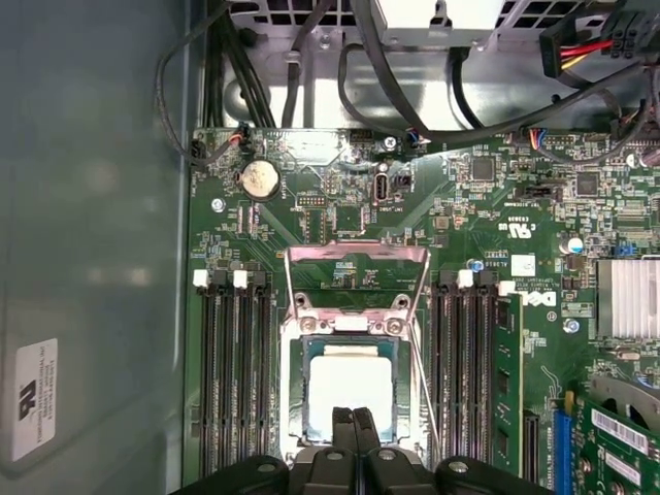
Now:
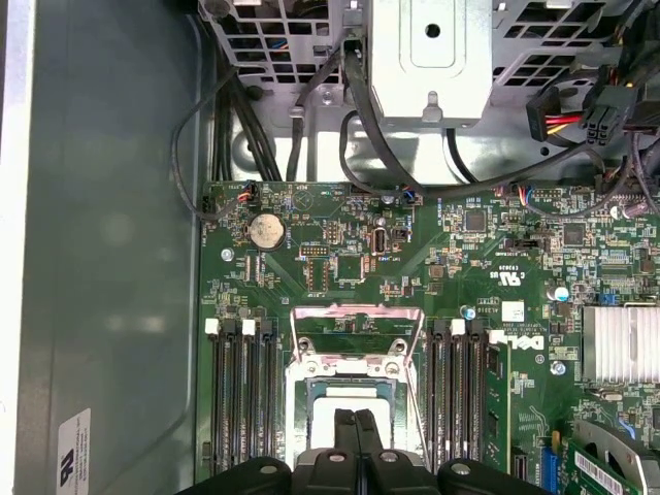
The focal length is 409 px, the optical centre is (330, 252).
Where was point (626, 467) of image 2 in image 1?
[651, 418]
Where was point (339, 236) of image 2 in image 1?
[338, 185]
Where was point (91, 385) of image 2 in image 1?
[58, 312]
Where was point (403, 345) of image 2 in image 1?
[406, 302]
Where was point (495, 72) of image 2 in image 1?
[505, 9]
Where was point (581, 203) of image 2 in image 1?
[595, 151]
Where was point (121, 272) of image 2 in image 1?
[96, 197]
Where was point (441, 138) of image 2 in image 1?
[447, 86]
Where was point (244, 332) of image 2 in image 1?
[236, 284]
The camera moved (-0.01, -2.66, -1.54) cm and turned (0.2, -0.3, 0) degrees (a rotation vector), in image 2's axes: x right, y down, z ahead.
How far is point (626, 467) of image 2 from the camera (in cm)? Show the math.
Match in image 1: (651, 418)
Lens distortion: small
Without the rotation = (651, 418) rotated by (-0.2, 0.3, 0) degrees = (655, 420)
Shift in y = 420 − 467 = -47 px
Pixels from centre = 420 − 252 = 168 px
Depth = (focal length × move down − pixels from centre × move ahead) / shift = (409 × (-2.66) − 168 × (-1.54)) / (-47) = (-1087.94 − (-258.72)) / (-47) = -829.22 / (-47) = 17.6 cm
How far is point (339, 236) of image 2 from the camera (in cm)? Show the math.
Match in image 1: (338, 185)
Lens distortion: small
Without the rotation = (338, 185) rotated by (-0.2, 0.3, 0) degrees = (340, 186)
Shift in y = 186 − 236 = -50 px
Pixels from centre = 186 − 252 = -66 px
Depth = (focal length × move down − pixels from centre × move ahead) / shift = (409 × (-2.66) − (-66) × (-1.54)) / (-50) = (-1087.94 − 101.64) / (-50) = -1189.58 / (-50) = 23.8 cm
